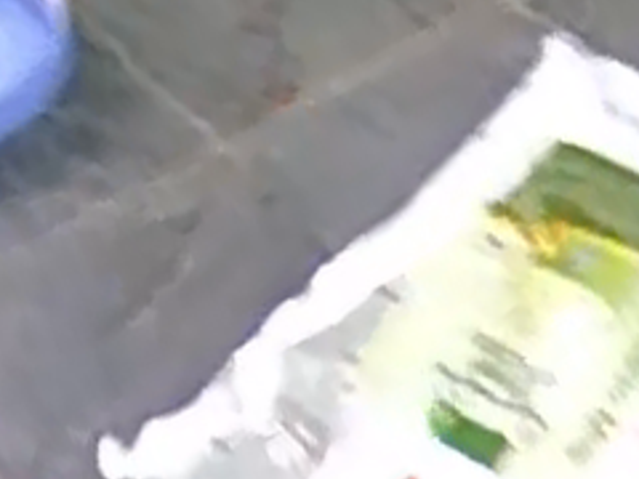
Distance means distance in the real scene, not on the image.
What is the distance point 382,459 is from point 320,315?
0.219 feet

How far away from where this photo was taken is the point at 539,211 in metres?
0.646

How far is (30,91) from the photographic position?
780 mm

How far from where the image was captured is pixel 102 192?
0.750 m

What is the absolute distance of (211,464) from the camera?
606 mm

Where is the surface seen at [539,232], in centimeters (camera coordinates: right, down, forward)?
(7.5, -0.2, 63.8)

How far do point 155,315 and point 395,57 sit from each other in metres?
0.164

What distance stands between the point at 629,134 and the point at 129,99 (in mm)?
219

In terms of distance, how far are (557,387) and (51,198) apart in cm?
24.3

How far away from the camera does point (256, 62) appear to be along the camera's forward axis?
77.8 cm

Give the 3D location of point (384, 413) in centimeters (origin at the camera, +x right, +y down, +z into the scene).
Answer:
(2.2, 5.8, 62.1)

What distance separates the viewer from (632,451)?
0.581m

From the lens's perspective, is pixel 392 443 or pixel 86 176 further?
pixel 86 176

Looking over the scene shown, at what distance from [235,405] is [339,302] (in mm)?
58

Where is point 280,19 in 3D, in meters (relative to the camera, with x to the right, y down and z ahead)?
(-0.016, -0.094, 0.807)

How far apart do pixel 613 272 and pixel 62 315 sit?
21.8 centimetres

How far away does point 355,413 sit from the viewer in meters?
0.626

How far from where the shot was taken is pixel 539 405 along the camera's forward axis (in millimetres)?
607

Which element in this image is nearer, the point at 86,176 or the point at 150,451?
the point at 150,451

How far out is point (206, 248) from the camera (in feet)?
2.333
